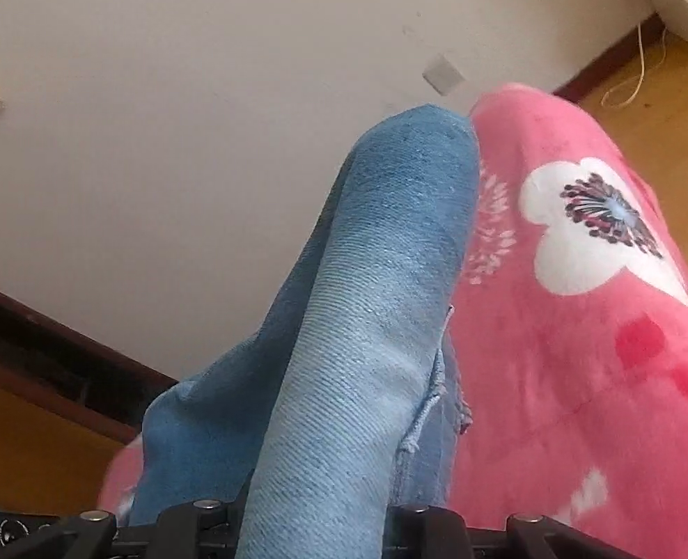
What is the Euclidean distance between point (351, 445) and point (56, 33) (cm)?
155.6 centimeters
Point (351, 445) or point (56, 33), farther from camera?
Point (56, 33)
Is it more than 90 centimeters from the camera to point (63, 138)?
Yes
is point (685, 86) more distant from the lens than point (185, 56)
No
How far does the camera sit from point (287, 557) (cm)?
8.1 centimeters
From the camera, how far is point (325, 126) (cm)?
145.2 centimeters
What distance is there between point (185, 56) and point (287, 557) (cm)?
144.2 centimeters
